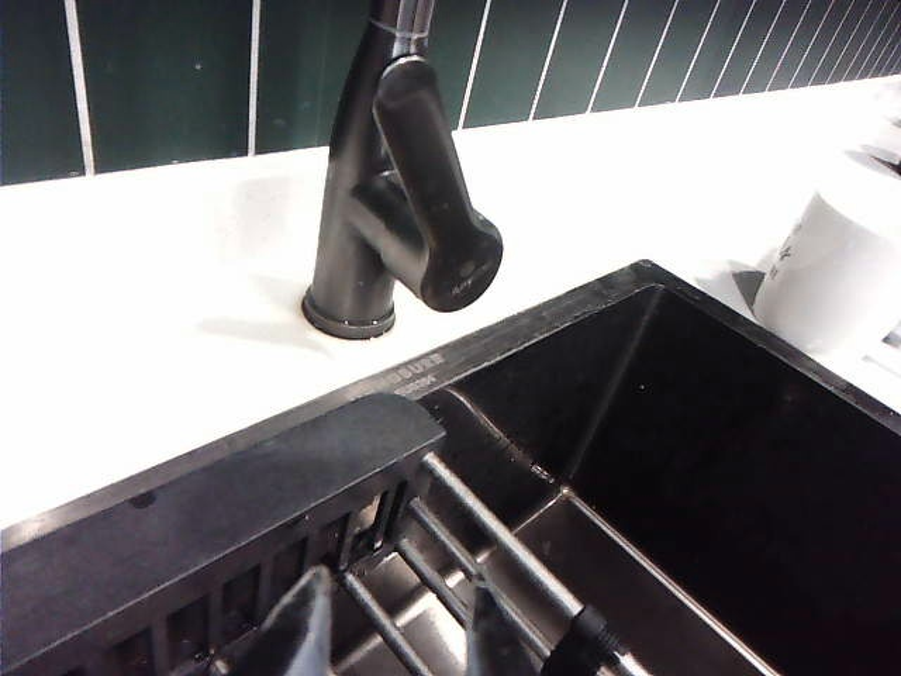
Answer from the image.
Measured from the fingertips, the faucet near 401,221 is 18.1 cm away.
